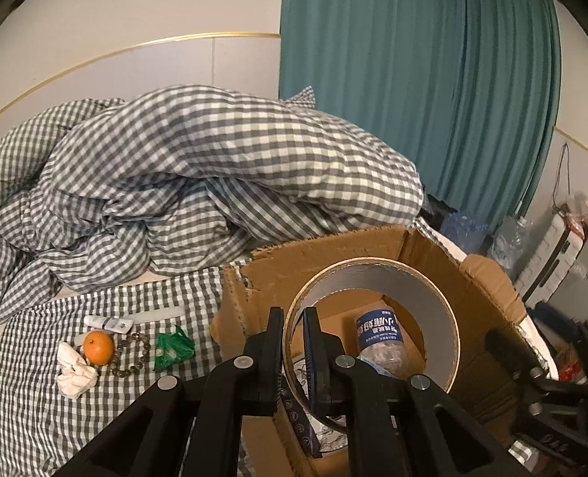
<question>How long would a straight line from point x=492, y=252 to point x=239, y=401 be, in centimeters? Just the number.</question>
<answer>190.6</answer>
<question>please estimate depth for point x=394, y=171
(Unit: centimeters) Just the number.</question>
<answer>32.5</answer>
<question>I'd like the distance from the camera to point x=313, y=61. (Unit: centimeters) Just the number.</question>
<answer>111.8</answer>
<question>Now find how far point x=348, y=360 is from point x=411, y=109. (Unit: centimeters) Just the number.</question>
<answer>201.0</answer>
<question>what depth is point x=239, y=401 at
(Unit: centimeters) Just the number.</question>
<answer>6.2</answer>
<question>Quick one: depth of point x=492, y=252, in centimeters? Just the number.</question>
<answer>133.6</answer>
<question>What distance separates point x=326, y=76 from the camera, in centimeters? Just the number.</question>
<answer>120.1</answer>
